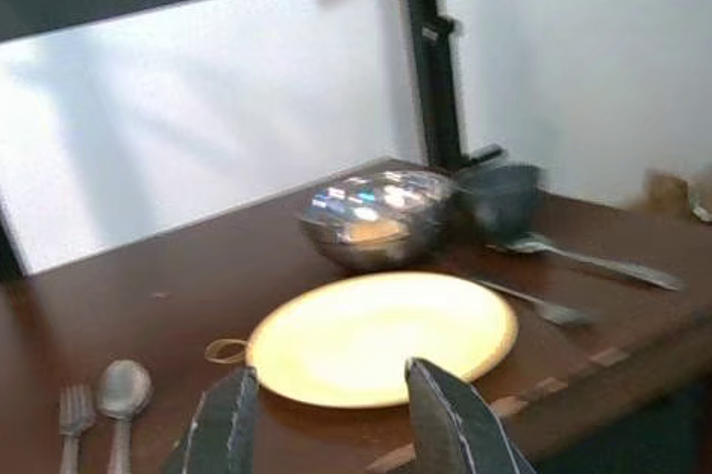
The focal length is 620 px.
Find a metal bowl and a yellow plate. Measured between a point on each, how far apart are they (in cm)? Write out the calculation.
Metal bowl: pixel (349, 209), depth ≈ 69.4 cm
Yellow plate: pixel (332, 349), depth ≈ 51.8 cm
Offset across the image ≈ 14.6 cm
Depth offset = 69.4 - 51.8 = 17.6 cm
Straight-line distance = √(offset across the image² + depth offset²) = √(14.6² + 17.6²) = 22.9 cm
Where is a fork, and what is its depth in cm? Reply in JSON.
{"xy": [76, 414], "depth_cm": 50.6}
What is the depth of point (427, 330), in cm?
51.5
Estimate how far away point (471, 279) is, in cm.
58.0
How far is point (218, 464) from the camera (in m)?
0.080
